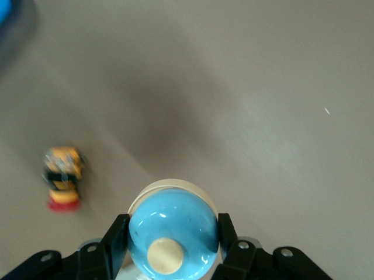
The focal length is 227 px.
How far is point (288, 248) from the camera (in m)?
0.105
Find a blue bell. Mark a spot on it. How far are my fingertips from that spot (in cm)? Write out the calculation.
Where the fingertips would meet: pixel (173, 223), depth ≈ 16.4 cm
Blue bell: pixel (173, 234), depth ≈ 12.4 cm
Forward = object depth - fingertip depth = 12.4 - 16.4 = -4.0 cm
Right of the fingertips ≈ 0.3 cm
Down from the fingertips ≈ -0.8 cm
Distance = √(forward² + right² + down²) = √((-4.0)² + 0.3² + (-0.8)²) = 4.1 cm
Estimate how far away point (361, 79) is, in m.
0.251
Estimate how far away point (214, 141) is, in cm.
28.0
